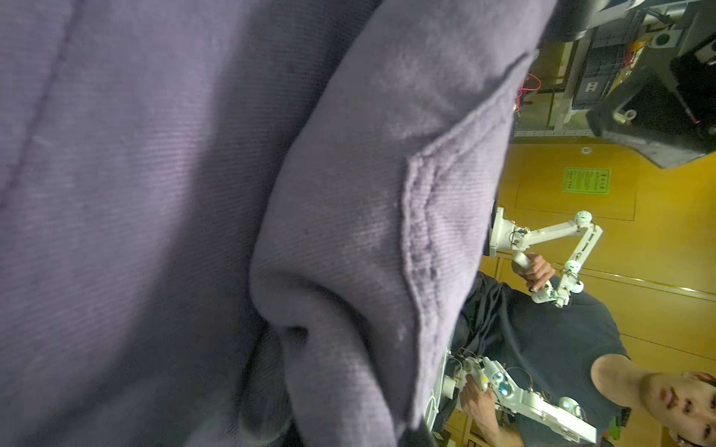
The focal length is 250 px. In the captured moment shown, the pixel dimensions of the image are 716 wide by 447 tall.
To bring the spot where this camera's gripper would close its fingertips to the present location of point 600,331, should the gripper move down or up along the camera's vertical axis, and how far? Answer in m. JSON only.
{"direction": "down", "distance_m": 0.284}

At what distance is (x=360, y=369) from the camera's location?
6.5cm

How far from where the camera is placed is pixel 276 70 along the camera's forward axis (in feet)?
0.227

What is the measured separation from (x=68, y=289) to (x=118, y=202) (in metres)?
0.018

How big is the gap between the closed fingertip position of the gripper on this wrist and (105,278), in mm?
79

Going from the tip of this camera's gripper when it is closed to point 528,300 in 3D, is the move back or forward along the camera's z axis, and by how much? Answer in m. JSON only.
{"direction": "forward", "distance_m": 0.816}

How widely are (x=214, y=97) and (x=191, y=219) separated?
2.9 cm

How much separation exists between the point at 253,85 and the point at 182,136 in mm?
22

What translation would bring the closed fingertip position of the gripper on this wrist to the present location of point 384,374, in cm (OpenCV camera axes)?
(0.8, -1.3, -2.7)

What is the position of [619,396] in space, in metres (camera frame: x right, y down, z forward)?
(0.831, 0.499, 0.781)

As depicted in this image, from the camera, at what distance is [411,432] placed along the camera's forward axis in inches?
2.49

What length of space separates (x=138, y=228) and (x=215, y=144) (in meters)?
0.024

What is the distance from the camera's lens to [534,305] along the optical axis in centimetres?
90.3

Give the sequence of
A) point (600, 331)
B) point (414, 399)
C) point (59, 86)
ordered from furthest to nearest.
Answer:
point (600, 331)
point (414, 399)
point (59, 86)

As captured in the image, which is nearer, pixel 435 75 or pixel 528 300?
pixel 435 75

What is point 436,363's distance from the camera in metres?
0.068

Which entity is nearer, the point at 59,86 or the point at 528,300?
the point at 59,86

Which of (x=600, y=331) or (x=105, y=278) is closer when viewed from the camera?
(x=105, y=278)

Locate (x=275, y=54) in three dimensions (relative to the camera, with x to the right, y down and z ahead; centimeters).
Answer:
(-2.2, -4.4, 6.8)

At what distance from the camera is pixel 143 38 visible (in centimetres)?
5.0

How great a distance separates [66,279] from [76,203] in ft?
0.045

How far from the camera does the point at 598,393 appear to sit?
80.8 centimetres

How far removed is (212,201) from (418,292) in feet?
0.190

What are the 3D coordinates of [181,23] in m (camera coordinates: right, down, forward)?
(-0.037, -0.041, 0.054)

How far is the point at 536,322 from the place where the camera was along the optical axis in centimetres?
88.6

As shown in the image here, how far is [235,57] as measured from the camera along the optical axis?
0.063 metres

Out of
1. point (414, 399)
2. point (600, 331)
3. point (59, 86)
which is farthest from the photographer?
point (600, 331)
